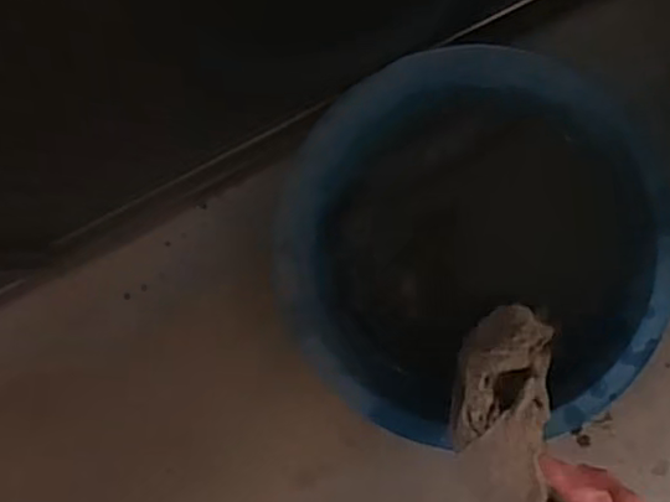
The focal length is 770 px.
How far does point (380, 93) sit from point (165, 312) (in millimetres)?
382

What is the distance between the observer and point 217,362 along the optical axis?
0.983m

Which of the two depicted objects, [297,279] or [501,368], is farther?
[297,279]

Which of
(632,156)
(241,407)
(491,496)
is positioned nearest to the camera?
(491,496)

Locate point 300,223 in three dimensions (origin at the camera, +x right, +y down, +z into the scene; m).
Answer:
(-0.034, -0.027, 0.774)

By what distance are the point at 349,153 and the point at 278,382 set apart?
292 mm

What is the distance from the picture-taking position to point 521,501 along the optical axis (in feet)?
1.891

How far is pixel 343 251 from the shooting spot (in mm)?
822

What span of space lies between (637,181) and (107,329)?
647 millimetres

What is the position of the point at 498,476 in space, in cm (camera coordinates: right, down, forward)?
(12.4, 17.1, 58.5)

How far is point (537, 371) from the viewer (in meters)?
0.715

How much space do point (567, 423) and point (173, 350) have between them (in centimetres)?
50.0

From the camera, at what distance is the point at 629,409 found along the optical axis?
33.13 inches

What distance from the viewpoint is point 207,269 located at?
0.925 metres

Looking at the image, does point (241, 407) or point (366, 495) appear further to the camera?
point (241, 407)

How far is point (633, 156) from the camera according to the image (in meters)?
0.734

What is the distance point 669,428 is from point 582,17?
454 millimetres

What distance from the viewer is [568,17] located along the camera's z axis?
81.0cm

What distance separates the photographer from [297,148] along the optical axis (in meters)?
0.762

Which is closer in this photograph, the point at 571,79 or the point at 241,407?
the point at 571,79

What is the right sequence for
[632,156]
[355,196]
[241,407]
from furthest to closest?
[241,407] > [355,196] > [632,156]

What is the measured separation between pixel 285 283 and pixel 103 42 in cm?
48.9

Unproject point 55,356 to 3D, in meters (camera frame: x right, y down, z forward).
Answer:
(-0.375, 0.141, 1.047)
